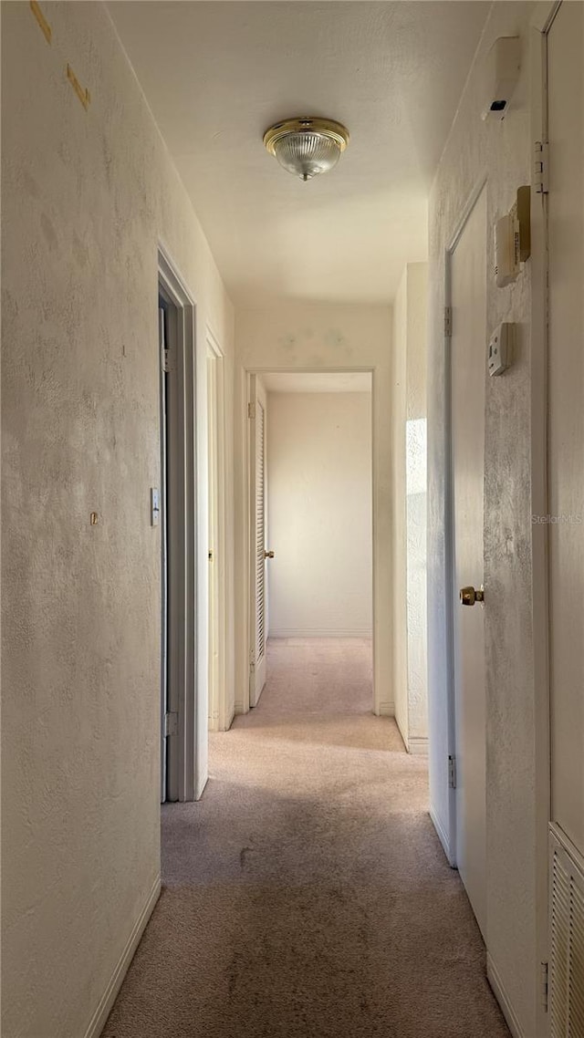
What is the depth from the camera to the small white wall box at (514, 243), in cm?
149.8
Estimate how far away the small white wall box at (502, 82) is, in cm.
156.8
